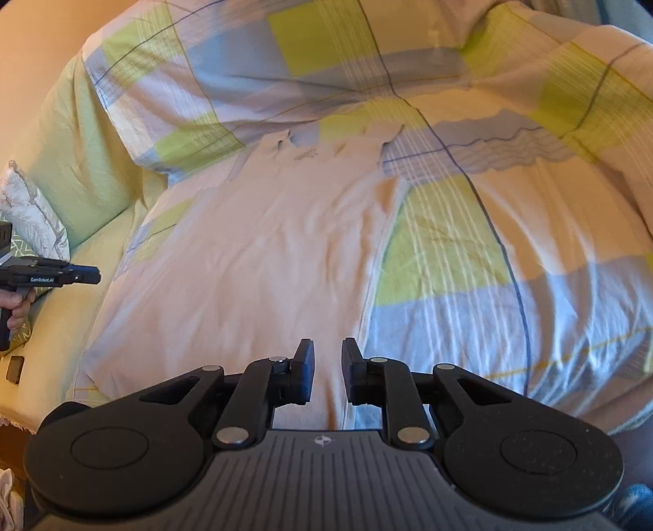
The distance between the lens and the surface at <303, 107> is 0.477 m.
The camera is separated from the surface at <222, 39> by 0.386 m.
The camera's distance to the surface at <257, 133> comes out to 0.514 m.
Comparing how far the surface at <252, 234> and the surface at <375, 118> are from the camera, the nearer is the surface at <252, 234>.
From the look of it, the surface at <320, 119> is 0.440 m from the camera.
The range from the camera to the surface at <399, 86> is 0.436 m.
